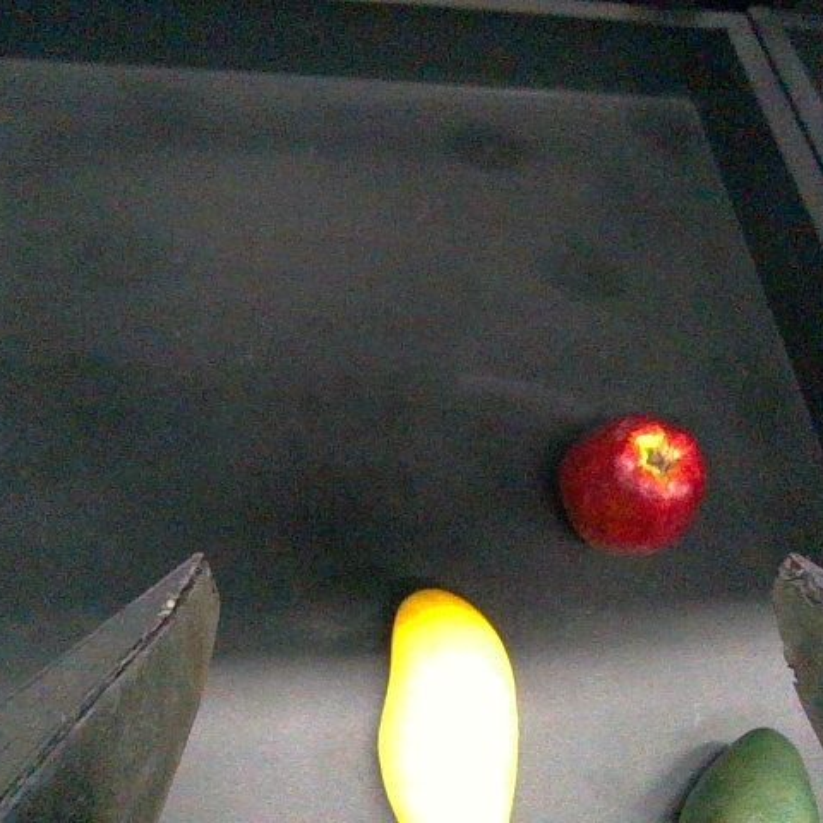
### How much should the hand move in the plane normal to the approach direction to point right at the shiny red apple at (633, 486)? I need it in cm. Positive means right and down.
[9.1, 12.4]

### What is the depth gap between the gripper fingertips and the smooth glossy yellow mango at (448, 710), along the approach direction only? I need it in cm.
11.7

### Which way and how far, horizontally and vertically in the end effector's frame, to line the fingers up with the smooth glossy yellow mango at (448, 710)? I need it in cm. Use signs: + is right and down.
[0.1, 18.7]

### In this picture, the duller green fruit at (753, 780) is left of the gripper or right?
right

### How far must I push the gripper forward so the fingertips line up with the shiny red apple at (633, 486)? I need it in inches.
7.7

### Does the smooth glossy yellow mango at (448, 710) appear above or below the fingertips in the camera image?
Below.

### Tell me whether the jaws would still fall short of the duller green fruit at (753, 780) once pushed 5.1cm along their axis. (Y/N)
Y.

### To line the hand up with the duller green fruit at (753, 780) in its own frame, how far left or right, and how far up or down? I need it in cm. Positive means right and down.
[13.8, 22.2]

